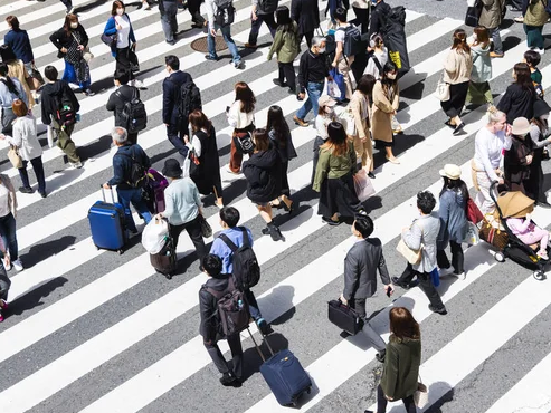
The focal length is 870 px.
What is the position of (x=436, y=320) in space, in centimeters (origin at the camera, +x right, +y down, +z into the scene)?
(193, 138, 1045)

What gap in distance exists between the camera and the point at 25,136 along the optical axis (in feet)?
41.4

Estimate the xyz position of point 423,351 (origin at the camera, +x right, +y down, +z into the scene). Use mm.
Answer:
(1699, 1667, 10018)

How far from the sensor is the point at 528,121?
40.1ft

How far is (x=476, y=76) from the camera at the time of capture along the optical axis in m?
14.0

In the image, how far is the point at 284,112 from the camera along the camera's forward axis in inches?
598

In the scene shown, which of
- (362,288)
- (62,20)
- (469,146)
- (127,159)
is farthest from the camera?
(62,20)

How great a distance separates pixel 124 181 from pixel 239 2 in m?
8.97

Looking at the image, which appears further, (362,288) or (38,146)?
(38,146)

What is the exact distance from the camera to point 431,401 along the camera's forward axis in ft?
30.7

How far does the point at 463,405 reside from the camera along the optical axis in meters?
9.29

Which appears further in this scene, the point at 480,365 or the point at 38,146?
the point at 38,146

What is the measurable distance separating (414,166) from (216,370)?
17.0ft

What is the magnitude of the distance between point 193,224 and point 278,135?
1869 millimetres

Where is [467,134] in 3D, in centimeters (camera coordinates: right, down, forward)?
(313, -117, 1418)

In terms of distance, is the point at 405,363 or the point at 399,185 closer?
the point at 405,363

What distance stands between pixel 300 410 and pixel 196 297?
2.40 metres

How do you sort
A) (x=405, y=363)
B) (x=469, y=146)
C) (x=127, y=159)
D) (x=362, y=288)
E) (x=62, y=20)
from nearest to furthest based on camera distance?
1. (x=405, y=363)
2. (x=362, y=288)
3. (x=127, y=159)
4. (x=469, y=146)
5. (x=62, y=20)

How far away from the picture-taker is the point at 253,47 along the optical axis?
17449mm

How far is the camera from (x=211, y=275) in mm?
8754

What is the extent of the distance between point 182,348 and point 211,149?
3110 millimetres

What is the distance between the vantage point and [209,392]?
9636 mm

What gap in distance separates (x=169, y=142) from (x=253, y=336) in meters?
5.31
